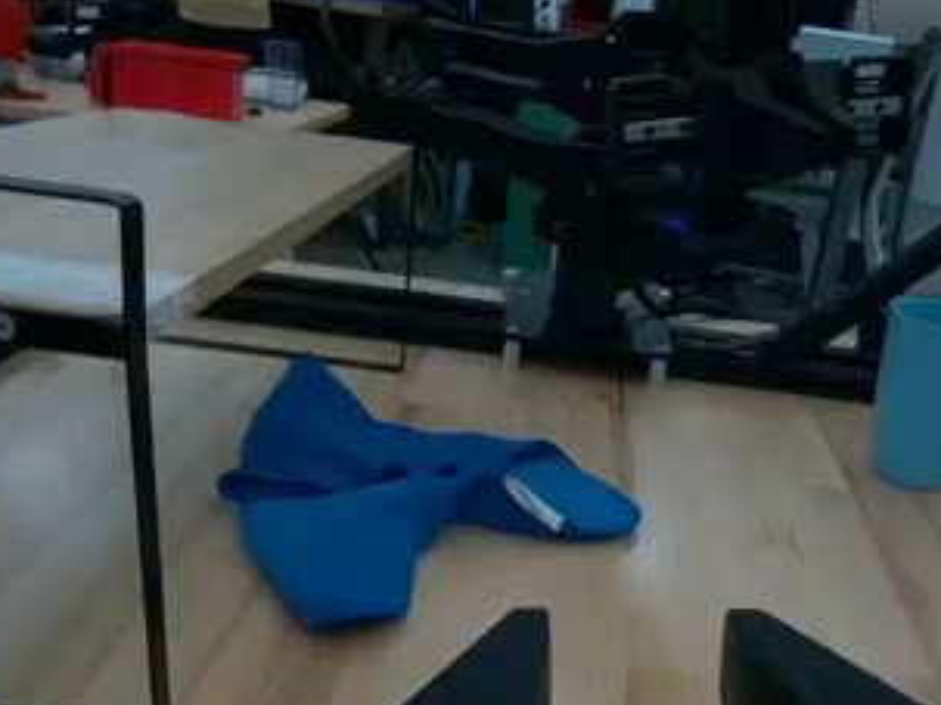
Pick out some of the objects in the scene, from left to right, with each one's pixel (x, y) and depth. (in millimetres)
red plastic bin: [128, 72], 2082 mm
blue cloth: [340, 507], 468 mm

